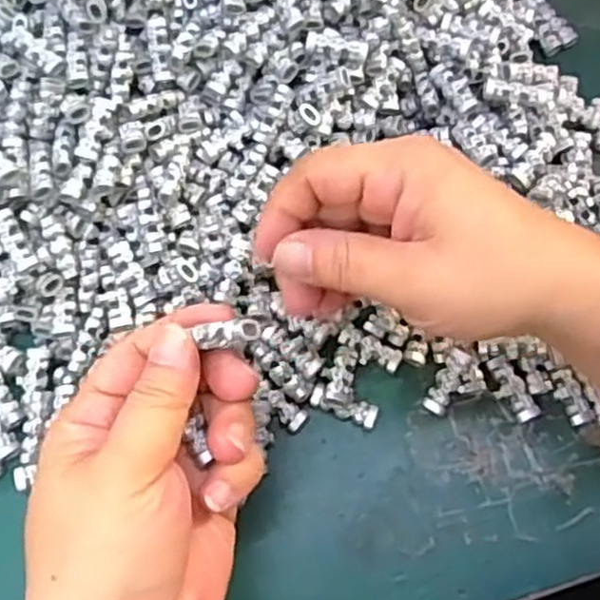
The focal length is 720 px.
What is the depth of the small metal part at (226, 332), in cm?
24.8
